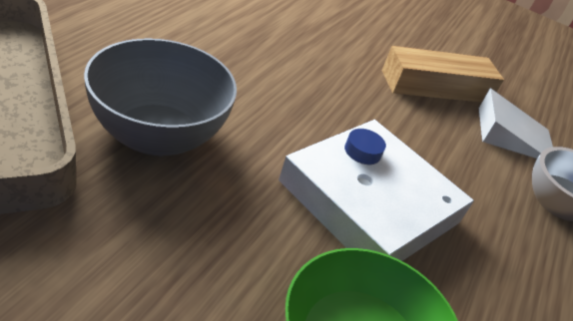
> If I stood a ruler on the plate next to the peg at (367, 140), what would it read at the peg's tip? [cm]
approximately 1 cm
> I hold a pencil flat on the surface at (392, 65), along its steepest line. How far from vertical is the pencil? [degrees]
approximately 0 degrees
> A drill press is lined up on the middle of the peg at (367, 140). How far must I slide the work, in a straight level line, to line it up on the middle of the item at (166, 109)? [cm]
approximately 12 cm
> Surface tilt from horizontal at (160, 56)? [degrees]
approximately 77 degrees
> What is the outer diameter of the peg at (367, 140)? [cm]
approximately 2 cm
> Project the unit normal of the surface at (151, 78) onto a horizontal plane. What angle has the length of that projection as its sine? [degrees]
approximately 58 degrees
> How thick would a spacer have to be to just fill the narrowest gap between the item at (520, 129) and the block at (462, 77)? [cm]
approximately 1 cm
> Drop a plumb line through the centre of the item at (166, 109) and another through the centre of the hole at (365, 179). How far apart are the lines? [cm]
approximately 13 cm
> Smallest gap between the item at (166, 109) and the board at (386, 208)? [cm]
approximately 4 cm
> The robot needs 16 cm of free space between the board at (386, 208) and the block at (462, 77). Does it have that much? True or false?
false
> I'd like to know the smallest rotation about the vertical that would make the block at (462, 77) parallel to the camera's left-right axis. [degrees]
approximately 9 degrees
